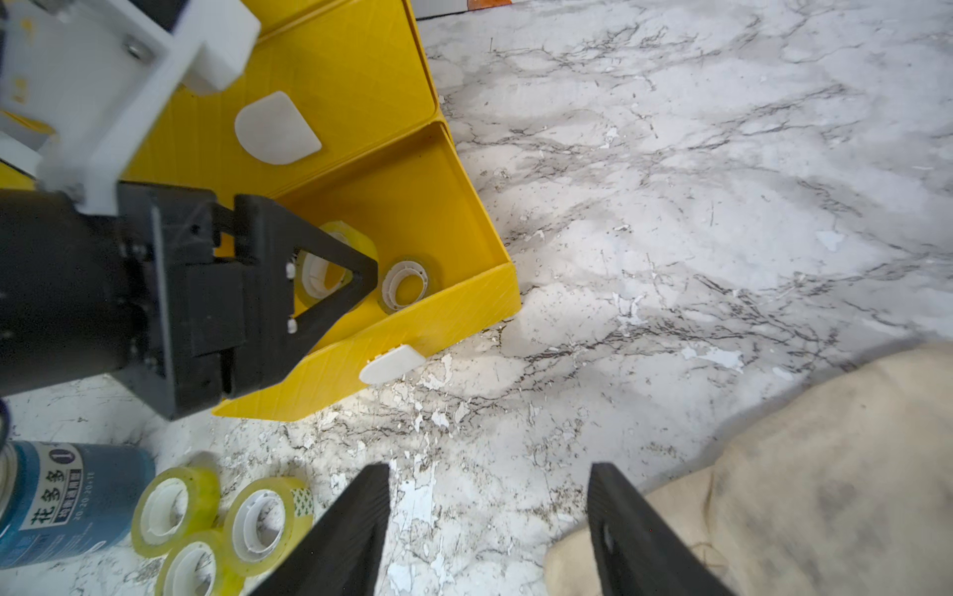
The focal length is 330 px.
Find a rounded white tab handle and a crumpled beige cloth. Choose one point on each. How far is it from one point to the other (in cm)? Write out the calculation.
Rounded white tab handle: at (392, 364), depth ≈ 20.5 cm
Crumpled beige cloth: at (825, 465), depth ≈ 16.6 cm
Offset in the image plane ≈ 22.9 cm
Depth offset = 20.5 − 16.6 = 3.9 cm
Straight-line distance = √(offset in the image plane² + depth offset²) = √(22.9² + 3.9²) = 23.2 cm
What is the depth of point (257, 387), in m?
0.112
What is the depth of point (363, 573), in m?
0.080
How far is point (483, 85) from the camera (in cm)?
34.6
